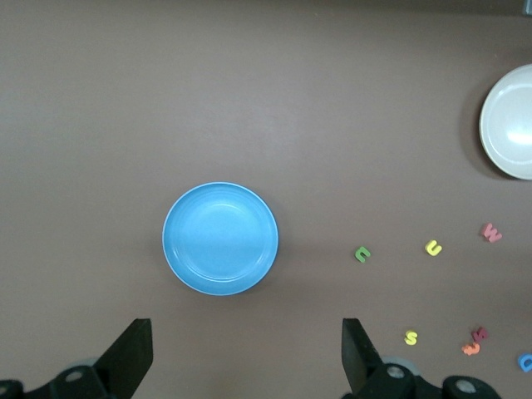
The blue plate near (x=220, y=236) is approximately 19.9 centimeters in width.
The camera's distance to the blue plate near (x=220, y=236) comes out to 57.2 centimeters.
